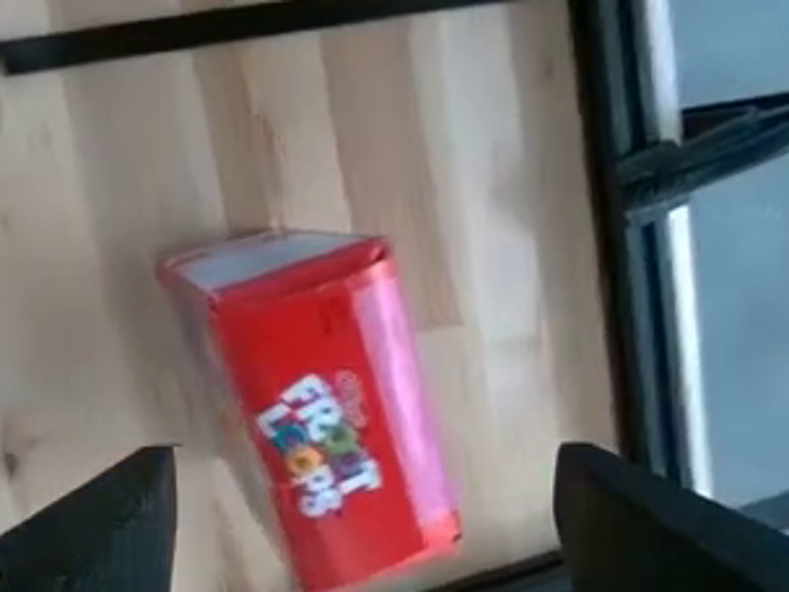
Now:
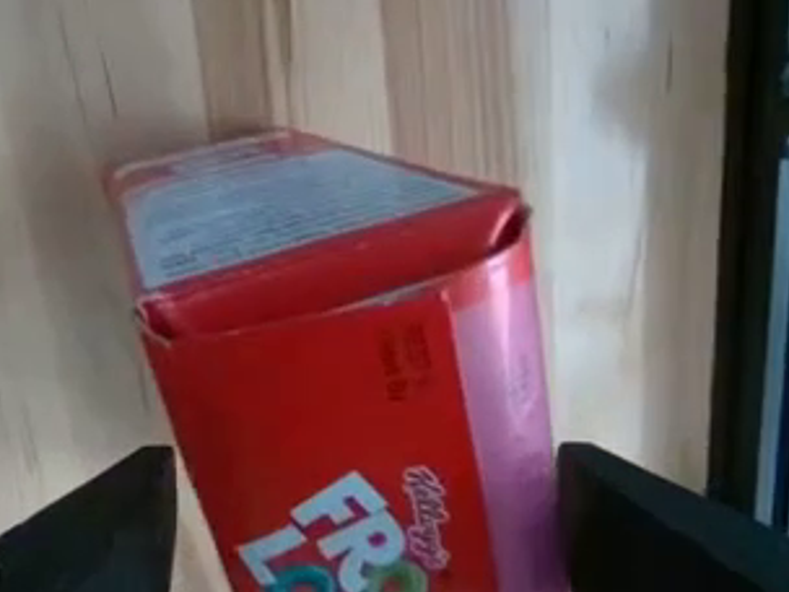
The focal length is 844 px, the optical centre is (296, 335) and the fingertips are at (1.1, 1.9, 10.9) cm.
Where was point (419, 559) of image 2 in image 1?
[350, 422]
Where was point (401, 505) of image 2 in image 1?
[338, 391]
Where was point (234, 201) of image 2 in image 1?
[248, 265]
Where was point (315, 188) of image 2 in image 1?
[287, 249]
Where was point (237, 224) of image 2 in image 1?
[250, 271]
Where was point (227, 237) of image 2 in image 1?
[238, 273]
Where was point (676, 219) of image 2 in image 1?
[564, 280]
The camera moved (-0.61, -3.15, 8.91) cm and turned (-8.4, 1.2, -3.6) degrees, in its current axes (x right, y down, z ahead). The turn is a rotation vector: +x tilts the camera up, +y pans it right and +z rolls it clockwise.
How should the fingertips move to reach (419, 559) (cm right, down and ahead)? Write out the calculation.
Match in image 1: (350, 422)
Lens distortion: small
Corrected for the turn = (350, 422) rotated by (8.4, -1.2, 3.6) degrees = (330, 301)
Disparity in y = 301 - 559 = -258 px
Pixels from centre = 301 - 335 = -34 px
Depth = (focal length * move down - pixels from centre * move ahead) / disparity = (844 * (-3.15) - (-34) * 8.91) / (-258) = (-2658.6 - (-302.94)) / (-258) = -2355.66 / (-258) = 9.1 cm
Right of the camera = (x - centre x) * depth / focal length = (419 - 296) * 9.1 / 844 = 1.3 cm
Down from the camera = (y - centre y) * depth / focal length = (559 - 335) * 9.1 / 844 = 2.4 cm
Offset = (right, down, depth) - fingertips = (1.3, 2.4, 9.1) - (1.1, 1.9, 10.9) = (0.2, 0.5, -1.8) cm
Between the fingers? yes
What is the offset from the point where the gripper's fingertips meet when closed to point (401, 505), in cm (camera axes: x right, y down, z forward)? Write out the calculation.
Match in image 1: (338, 391)
Lens distortion: small
Corrected for the turn = (338, 391) rotated by (8.4, -1.2, 3.6) degrees = (321, 269)
Disparity in y = 269 - 505 = -236 px
Pixels from centre = 269 - 335 = -66 px
Depth = (focal length * move down - pixels from centre * move ahead) / disparity = (844 * (-3.15) - (-66) * 8.91) / (-236) = (-2658.6 - (-588.06)) / (-236) = -2070.54 / (-236) = 8.8 cm
Right of the camera = (x - centre x) * depth / focal length = (401 - 296) * 8.8 / 844 = 1.1 cm
Down from the camera = (y - centre y) * depth / focal length = (505 - 335) * 8.8 / 844 = 1.8 cm
Offset = (right, down, depth) - fingertips = (1.1, 1.8, 8.8) - (1.1, 1.9, 10.9) = (0.0, -0.1, -2.1) cm
Between the fingers? yes
